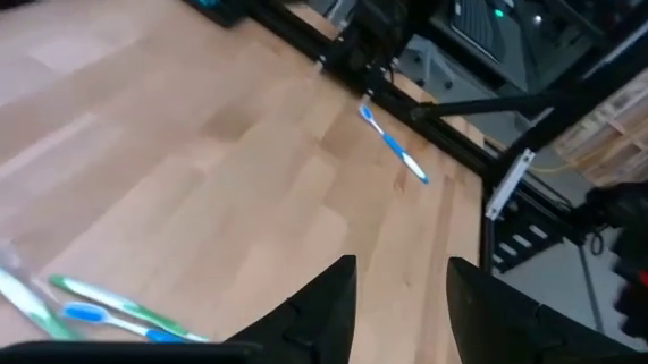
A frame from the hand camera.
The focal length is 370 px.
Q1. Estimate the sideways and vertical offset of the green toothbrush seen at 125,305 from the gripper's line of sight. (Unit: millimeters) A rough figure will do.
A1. 223 to the left, then 135 down

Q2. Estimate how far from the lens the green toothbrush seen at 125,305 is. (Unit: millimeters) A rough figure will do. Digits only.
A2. 320

